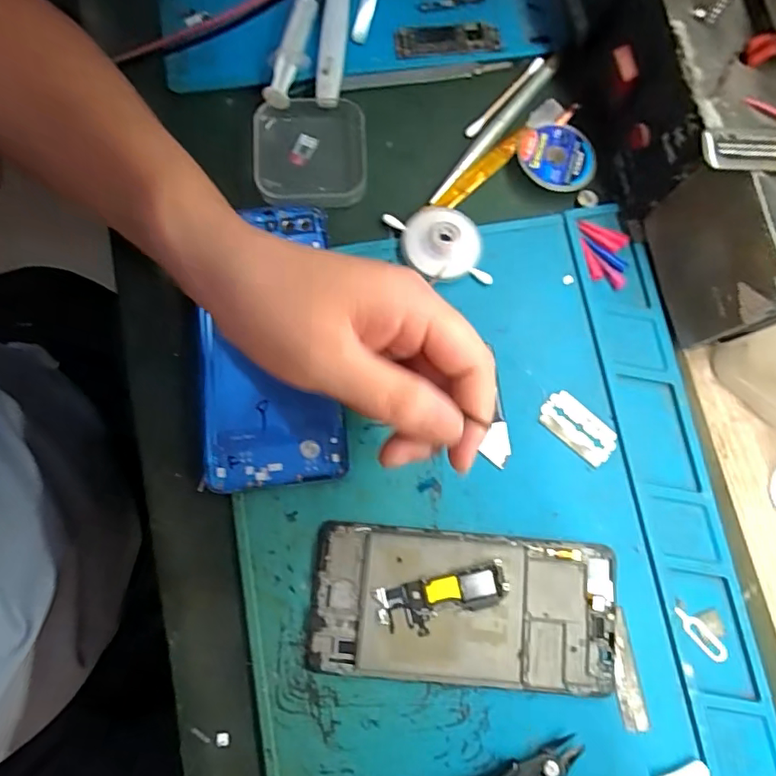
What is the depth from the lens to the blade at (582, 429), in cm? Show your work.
Edge pixels: (546, 400), (610, 456)
Physical size across the line of sight: about 4.6 cm
Size in pixels = sqrt((610 - 546)^2 + (456 - 400)^2) = 85 px
Focal length: about 550 px
Distance = focal length * physical size / size in pixels = 550 * 4.6 / 85 = 29.8 cm
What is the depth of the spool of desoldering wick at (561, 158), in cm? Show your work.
Edge pixels: (516, 158), (596, 158)
Physical size across the line of sight: about 4.6 cm
Size in pixels = 596 - 516 = 80 px
Distance = focal length * physical size / size in pixels = 550 * 4.6 / 80 = 31.6 cm
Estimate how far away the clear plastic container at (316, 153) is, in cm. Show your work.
Edge pixels: (252, 153), (366, 153)
Physical size across the line of sight: about 6.5 cm
Size in pixels = 366 - 252 = 114 px
Distance = focal length * physical size / size in pixels = 550 * 6.5 / 114 = 31.4 cm
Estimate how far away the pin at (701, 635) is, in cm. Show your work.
Edge pixels: (676, 607), (725, 661)
Physical size across the line of sight: about 3.7 cm
Size in pixels = sqrt((725 - 676)^2 + (661 - 607)^2) = 73 px
Distance = focal length * physical size / size in pixels = 550 * 3.7 / 73 = 27.9 cm
